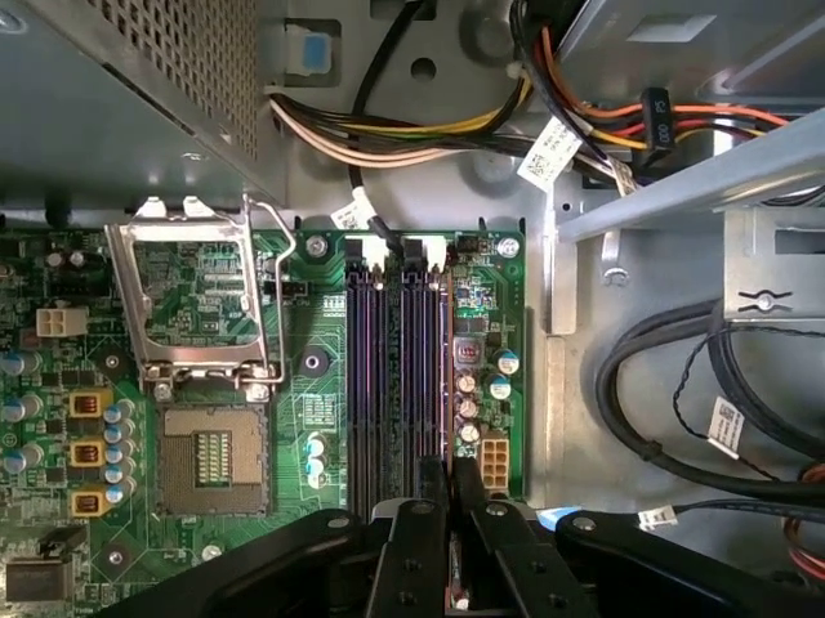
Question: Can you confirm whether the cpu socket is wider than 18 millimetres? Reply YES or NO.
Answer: YES

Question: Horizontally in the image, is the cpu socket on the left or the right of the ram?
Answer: Left

